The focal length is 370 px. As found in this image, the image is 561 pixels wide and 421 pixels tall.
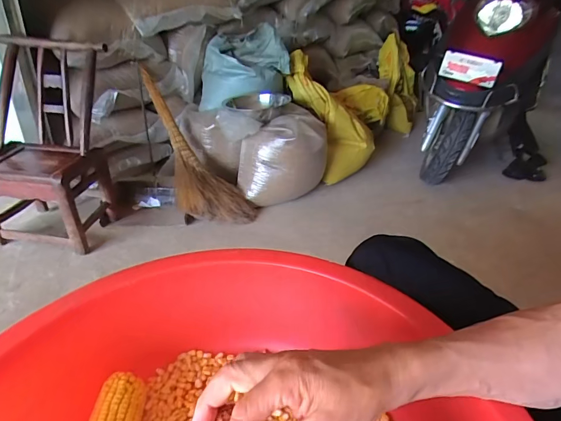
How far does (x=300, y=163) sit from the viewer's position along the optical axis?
4.985 ft

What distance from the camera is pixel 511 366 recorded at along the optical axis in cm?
30.2

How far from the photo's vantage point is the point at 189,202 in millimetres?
1424

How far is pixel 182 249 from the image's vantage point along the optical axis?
4.371 ft

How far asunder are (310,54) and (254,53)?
0.390m

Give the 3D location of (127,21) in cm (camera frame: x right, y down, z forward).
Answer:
(-57.6, -71.0, 140.5)

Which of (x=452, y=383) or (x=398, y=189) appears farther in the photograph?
(x=398, y=189)

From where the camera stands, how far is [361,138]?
6.436 ft

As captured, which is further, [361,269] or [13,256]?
[13,256]

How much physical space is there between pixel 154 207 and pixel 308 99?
887mm

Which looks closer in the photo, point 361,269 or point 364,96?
point 361,269

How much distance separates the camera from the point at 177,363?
0.505 m

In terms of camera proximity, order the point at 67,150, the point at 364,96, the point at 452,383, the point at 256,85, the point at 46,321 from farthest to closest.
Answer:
the point at 364,96 > the point at 256,85 > the point at 67,150 > the point at 46,321 > the point at 452,383

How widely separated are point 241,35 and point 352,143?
735mm

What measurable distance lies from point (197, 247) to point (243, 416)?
3.715 ft

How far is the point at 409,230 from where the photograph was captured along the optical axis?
1506mm

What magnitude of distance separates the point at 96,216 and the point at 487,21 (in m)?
1.842

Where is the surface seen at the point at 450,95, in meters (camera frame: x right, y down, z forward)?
(0.725, -0.492, 1.591)

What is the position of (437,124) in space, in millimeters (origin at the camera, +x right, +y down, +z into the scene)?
(759, -413, 1802)

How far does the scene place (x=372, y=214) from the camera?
154.3cm

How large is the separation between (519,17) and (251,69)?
1201mm

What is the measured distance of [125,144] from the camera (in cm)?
164.5

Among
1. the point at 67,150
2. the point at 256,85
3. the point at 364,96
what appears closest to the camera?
the point at 67,150
